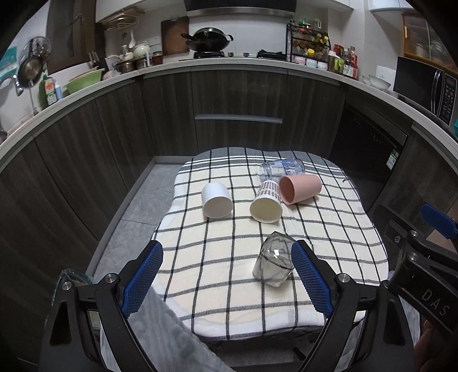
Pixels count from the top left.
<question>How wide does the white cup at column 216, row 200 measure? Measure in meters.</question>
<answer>0.066 m</answer>
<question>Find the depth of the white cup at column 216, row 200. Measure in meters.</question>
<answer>0.377 m</answer>
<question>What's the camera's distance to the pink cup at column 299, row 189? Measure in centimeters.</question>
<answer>40.5 cm</answer>
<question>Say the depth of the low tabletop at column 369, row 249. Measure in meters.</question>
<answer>0.324 m</answer>
